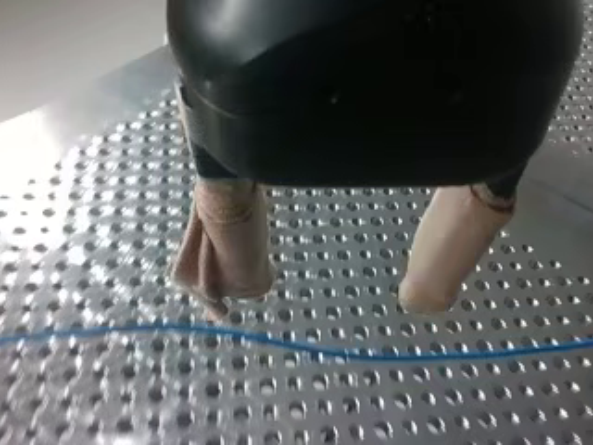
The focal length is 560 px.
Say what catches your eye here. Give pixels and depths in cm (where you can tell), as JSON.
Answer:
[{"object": "table", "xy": [13, 158], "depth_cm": 39.3}, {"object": "blue cable", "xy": [328, 353]}]

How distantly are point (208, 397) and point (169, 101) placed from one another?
0.253 metres

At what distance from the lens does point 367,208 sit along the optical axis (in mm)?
396

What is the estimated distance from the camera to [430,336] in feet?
1.077

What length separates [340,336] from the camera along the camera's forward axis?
322mm

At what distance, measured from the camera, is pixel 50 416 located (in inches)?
10.85

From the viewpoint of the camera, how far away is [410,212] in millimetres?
397

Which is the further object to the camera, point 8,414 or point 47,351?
point 47,351

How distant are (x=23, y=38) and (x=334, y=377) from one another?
39.5 cm

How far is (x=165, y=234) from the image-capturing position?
0.360 metres

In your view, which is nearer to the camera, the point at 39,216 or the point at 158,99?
the point at 39,216

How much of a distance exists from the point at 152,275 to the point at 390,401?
155 mm

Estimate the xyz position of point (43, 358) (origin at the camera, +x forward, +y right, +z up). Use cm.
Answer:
(29.5, -13.1, -7.1)

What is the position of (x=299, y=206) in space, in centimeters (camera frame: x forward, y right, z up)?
(39.1, 0.2, 1.1)

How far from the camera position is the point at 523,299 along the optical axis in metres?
0.353

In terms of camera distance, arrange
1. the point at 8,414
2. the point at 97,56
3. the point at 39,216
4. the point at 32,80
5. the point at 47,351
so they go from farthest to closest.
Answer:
the point at 97,56, the point at 32,80, the point at 39,216, the point at 47,351, the point at 8,414

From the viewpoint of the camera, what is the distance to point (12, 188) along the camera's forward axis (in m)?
0.374

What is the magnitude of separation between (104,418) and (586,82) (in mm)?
504
